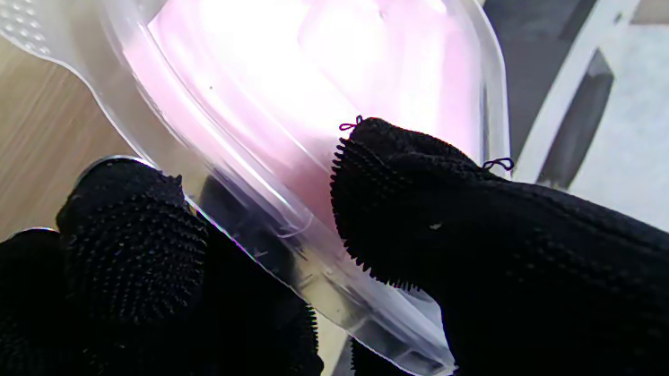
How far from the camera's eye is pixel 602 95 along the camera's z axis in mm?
585

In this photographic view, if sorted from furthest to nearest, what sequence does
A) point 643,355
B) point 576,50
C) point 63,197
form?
1. point 576,50
2. point 63,197
3. point 643,355

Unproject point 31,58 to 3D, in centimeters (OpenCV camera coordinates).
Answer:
(-11.0, -4.7, 17.7)

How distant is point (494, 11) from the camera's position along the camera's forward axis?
71.7cm

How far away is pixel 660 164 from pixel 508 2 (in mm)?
321

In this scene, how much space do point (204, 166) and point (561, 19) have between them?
2.241ft

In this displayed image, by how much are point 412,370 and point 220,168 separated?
0.07 m

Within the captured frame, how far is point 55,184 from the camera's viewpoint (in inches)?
7.68

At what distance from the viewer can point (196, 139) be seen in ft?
0.36

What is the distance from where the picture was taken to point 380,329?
0.12 metres

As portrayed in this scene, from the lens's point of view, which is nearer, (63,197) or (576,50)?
(63,197)

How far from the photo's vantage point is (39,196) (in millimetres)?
190

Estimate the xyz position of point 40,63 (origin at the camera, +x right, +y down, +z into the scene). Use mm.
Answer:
(-109, -46, 180)

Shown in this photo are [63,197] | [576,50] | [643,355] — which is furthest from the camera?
[576,50]

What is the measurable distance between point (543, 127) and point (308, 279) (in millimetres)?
541

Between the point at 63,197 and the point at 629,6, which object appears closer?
the point at 63,197

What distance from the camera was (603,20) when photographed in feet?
2.12

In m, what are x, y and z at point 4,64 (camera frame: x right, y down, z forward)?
(-0.116, -0.043, 0.169)

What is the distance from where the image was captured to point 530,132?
59.1 cm

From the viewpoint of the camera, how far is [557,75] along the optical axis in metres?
0.62

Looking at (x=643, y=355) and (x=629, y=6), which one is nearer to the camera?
(x=643, y=355)

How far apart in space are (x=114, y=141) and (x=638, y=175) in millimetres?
512

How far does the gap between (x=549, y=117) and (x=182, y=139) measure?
1.858 feet
